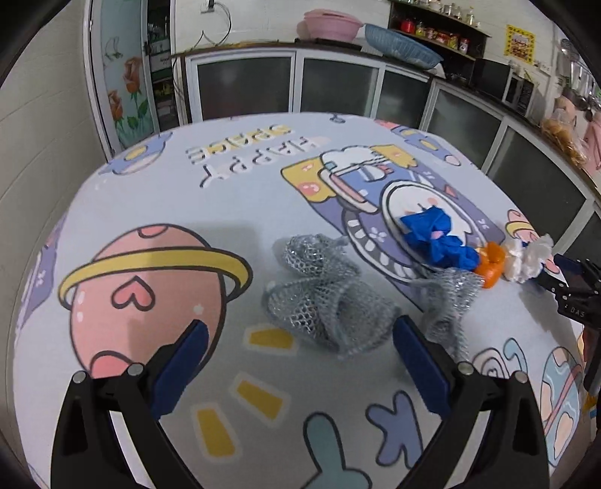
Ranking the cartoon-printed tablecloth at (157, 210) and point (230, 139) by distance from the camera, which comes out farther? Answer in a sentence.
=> Depth comparison of the cartoon-printed tablecloth at (157, 210) and point (230, 139): the farther is point (230, 139).
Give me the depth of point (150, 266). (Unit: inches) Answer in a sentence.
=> Point (150, 266) sits 6.4 inches from the camera.
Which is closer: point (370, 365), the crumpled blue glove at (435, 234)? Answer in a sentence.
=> Checking point (370, 365) against the crumpled blue glove at (435, 234), the one with less depth is point (370, 365).
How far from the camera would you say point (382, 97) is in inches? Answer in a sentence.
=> Point (382, 97) lies at roughly 41.0 inches from the camera.
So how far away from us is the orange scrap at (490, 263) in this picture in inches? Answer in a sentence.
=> The z-distance from the camera to the orange scrap at (490, 263) is 6.9 inches.
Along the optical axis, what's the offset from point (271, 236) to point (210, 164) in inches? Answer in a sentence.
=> Depth-wise, point (210, 164) exceeds point (271, 236) by 2.5 inches.
